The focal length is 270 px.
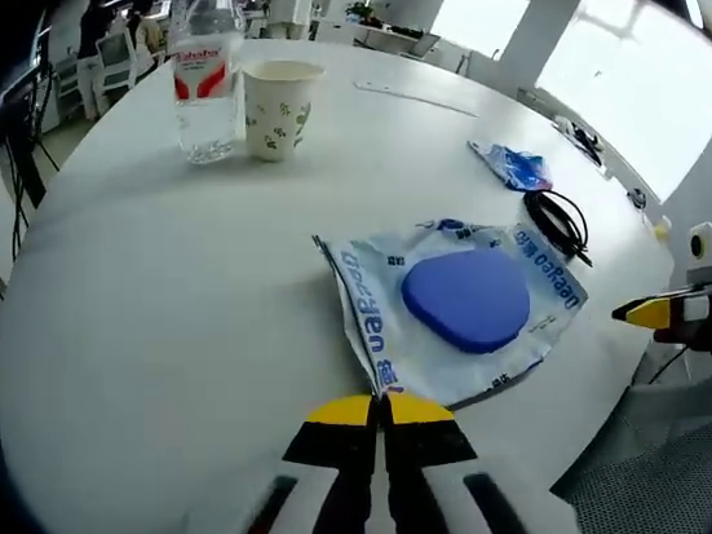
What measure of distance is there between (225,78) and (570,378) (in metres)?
0.355

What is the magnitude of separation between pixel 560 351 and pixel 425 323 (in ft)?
0.436

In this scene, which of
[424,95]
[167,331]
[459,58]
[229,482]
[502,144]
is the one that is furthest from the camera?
[459,58]

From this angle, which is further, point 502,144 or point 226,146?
point 502,144

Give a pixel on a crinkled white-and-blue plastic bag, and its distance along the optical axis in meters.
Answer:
(385, 316), 0.148 meters

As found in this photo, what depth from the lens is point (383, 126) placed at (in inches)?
12.52

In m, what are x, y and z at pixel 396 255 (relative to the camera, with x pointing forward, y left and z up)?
(0.174, -0.026, 0.008)

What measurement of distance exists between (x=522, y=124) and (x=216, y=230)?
87.5cm

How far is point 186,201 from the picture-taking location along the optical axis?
177 mm

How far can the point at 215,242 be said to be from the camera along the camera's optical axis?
0.162 meters

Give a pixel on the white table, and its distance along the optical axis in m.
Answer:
(153, 329), 0.119 m

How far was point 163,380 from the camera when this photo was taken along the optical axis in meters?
0.106

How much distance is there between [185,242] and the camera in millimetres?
156

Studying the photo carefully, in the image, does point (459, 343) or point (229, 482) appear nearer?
point (229, 482)

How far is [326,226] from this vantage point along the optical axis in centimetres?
19.0

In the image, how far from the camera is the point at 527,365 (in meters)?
0.148

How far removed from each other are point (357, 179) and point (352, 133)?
0.092m

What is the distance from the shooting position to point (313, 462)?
62 mm

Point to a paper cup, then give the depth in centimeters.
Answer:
[279, 109], 17.5 centimeters

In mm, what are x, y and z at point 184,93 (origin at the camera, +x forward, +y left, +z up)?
(142, 132, 128)

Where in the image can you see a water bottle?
(207,76)
